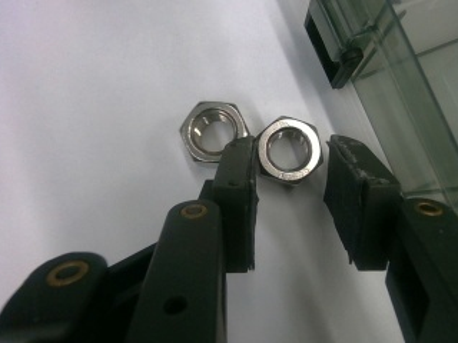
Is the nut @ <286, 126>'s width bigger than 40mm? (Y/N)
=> N
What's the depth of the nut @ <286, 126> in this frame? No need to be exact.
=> About 9cm
